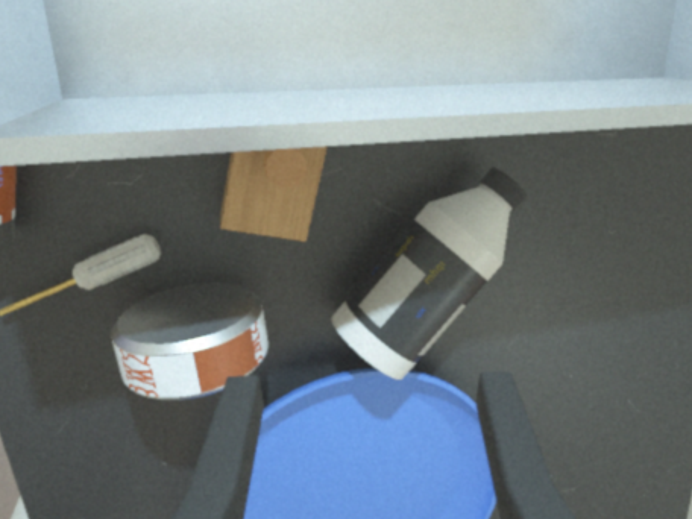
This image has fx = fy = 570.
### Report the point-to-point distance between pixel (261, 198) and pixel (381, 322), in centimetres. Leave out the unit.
10.6

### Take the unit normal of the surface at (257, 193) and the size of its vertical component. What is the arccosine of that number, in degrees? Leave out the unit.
0

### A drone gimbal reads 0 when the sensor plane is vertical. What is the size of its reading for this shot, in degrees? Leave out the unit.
65

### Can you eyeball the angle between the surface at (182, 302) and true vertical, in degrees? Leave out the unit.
0

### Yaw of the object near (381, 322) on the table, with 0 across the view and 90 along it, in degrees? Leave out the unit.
49

